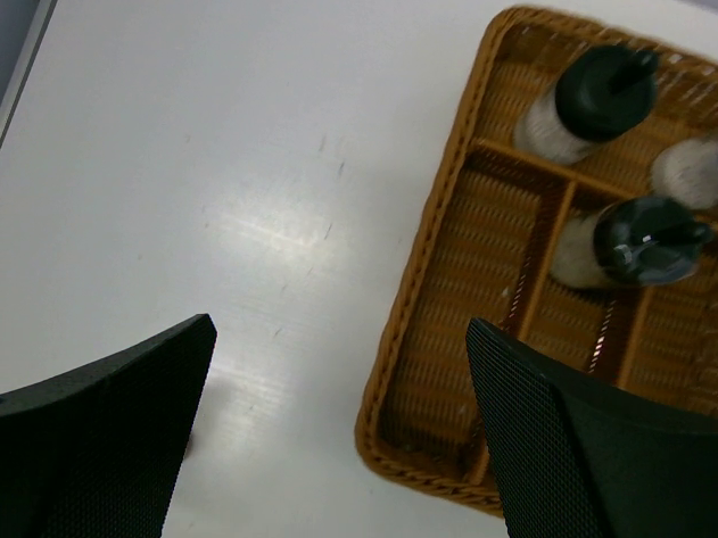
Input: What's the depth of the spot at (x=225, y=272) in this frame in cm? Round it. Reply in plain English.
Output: Close to 40 cm.
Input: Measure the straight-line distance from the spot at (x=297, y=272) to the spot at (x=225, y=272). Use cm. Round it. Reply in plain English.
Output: Somewhere around 6 cm.
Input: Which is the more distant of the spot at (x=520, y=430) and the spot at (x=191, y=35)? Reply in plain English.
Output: The spot at (x=191, y=35) is more distant.
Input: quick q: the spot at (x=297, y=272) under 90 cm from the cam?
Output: Yes.
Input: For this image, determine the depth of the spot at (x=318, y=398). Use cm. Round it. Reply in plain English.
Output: The camera is 39 cm from the spot at (x=318, y=398).
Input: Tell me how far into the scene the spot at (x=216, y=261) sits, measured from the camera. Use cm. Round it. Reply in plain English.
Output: Around 40 cm.
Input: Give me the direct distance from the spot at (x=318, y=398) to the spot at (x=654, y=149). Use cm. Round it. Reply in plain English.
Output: Estimated: 38 cm.
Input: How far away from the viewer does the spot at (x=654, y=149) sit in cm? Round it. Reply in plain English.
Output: The camera is 41 cm from the spot at (x=654, y=149).
